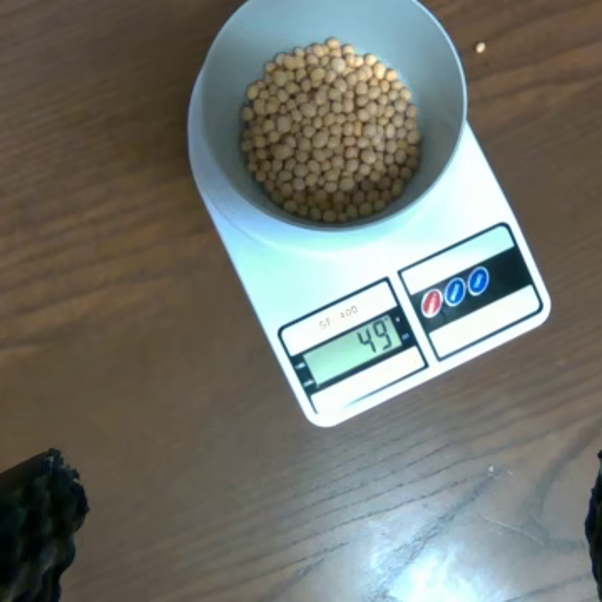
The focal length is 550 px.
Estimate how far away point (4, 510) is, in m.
0.078
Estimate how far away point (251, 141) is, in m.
0.273
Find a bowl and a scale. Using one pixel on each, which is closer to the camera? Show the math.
Bowl: pixel (390, 27), depth ≈ 26.3 cm
Scale: pixel (387, 298), depth ≈ 29.8 cm
Comparison: 26.3 < 29.8
Closer: bowl
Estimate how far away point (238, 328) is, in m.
0.316
